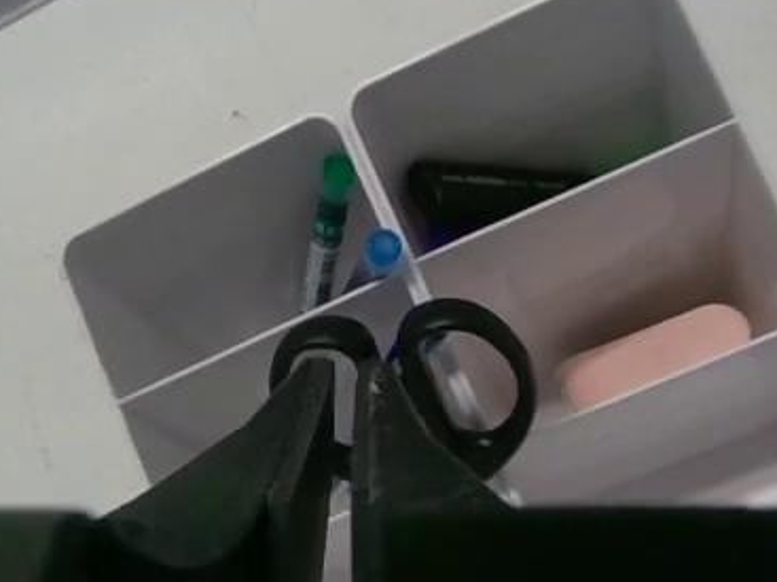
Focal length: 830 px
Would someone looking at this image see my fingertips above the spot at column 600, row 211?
No.
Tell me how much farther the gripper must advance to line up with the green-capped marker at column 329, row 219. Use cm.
That'd be 9.8 cm.
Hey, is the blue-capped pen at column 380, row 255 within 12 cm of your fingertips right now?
yes
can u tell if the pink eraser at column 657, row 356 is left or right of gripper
I'd say right.
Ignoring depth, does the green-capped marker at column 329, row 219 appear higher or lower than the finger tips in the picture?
The green-capped marker at column 329, row 219 is higher in the picture.
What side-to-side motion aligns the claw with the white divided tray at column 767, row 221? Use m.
0.112 m to the right to line up with the white divided tray at column 767, row 221.
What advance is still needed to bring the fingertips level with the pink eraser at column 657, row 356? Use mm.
72 mm or so.
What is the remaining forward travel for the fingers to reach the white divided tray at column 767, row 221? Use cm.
About 7.6 cm.
